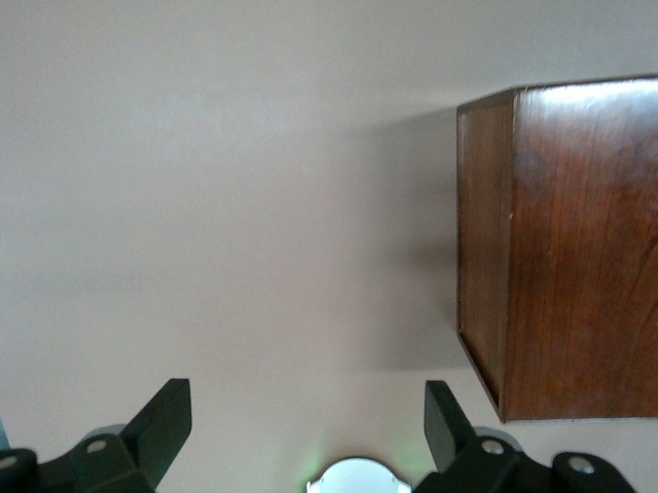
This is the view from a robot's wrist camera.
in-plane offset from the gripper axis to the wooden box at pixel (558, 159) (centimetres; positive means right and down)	(+21.3, -12.7)
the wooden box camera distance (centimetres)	35.4
